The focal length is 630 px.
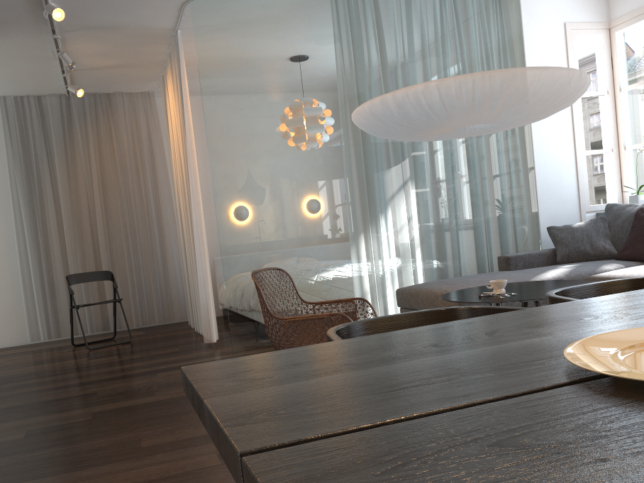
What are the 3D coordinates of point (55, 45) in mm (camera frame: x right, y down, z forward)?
(-2313, -1702, 5529)

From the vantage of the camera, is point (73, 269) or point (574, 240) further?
point (73, 269)

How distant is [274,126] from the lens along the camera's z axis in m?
4.87

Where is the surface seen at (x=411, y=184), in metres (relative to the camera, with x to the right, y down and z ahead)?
(0.74, -0.47, 5.24)

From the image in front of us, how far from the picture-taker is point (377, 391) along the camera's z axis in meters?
0.81

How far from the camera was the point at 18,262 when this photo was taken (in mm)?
6942

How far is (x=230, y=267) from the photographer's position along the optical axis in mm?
4726

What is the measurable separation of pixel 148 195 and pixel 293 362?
6713 millimetres

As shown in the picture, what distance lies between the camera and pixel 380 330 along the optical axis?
1.54m

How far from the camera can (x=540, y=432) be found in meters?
0.59

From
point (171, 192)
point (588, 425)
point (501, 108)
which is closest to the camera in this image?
point (588, 425)

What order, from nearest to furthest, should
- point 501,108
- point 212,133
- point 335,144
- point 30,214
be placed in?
point 501,108 < point 212,133 < point 335,144 < point 30,214

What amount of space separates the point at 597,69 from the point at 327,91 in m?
39.7

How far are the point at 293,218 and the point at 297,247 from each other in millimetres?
228

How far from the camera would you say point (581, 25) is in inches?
229

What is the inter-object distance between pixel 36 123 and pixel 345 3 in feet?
12.9

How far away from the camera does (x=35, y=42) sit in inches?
214

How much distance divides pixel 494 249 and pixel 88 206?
14.9 ft

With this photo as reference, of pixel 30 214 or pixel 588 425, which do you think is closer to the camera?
pixel 588 425

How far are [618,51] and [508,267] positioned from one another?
69.2ft

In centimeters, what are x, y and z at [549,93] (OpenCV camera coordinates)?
(126, -82, 355)

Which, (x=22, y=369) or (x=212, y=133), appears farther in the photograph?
(x=22, y=369)

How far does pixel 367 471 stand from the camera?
1.77 feet
